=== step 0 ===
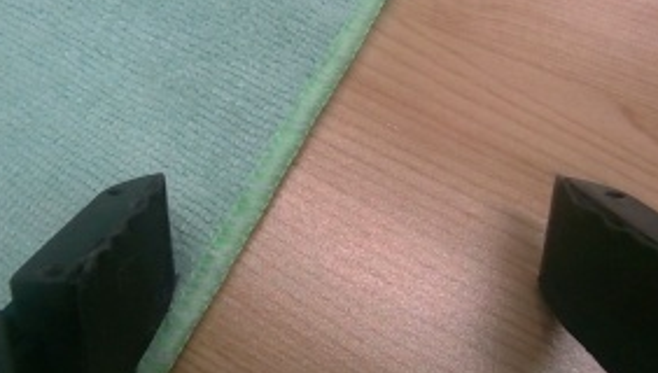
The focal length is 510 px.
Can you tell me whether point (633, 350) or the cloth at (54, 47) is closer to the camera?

point (633, 350)

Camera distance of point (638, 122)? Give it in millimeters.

119 mm

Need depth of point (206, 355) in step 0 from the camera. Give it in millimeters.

98 mm

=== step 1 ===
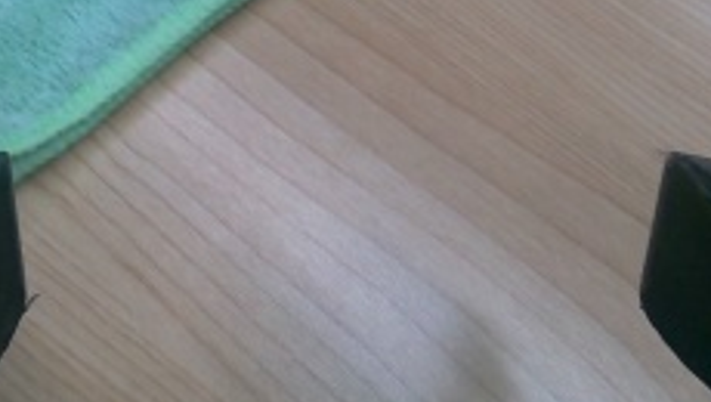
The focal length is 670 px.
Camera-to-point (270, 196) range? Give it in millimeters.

145 mm

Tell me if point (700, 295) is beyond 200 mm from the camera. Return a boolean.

false

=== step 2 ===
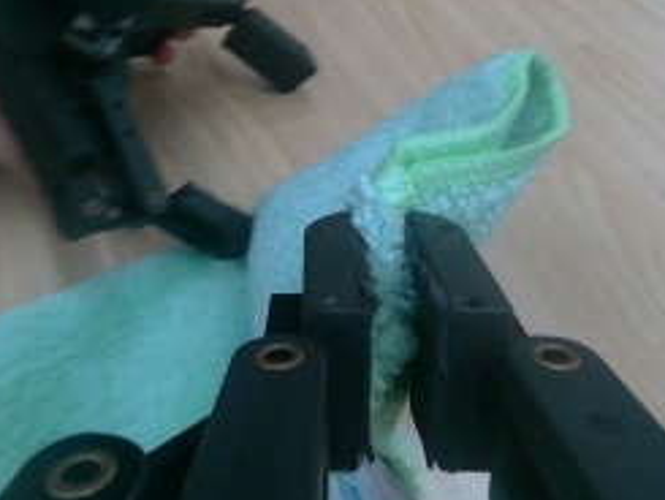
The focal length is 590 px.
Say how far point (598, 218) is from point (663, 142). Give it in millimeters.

54 mm

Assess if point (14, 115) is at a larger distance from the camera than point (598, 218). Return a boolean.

false

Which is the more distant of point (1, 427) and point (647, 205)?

point (647, 205)

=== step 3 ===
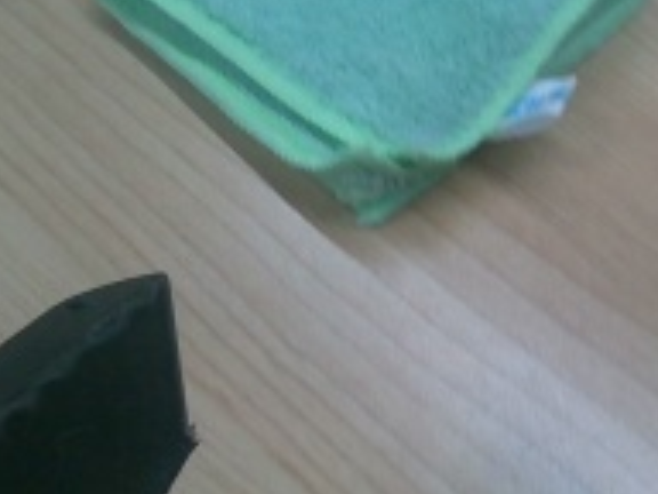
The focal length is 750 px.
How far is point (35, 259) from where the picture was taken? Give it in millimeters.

199 mm

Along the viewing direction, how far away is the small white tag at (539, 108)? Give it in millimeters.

177 mm

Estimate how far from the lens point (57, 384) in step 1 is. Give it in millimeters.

126 mm

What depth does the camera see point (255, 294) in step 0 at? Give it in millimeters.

102 mm

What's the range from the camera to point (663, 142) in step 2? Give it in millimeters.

258 mm

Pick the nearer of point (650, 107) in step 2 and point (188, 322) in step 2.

point (188, 322) in step 2

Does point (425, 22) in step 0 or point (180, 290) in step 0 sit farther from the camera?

point (425, 22) in step 0

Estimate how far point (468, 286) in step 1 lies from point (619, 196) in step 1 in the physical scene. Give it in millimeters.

41 mm

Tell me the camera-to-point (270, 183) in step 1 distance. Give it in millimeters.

146 mm

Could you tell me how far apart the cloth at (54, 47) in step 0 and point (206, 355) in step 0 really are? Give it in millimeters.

84 mm

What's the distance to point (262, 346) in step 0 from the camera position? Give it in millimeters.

99 mm

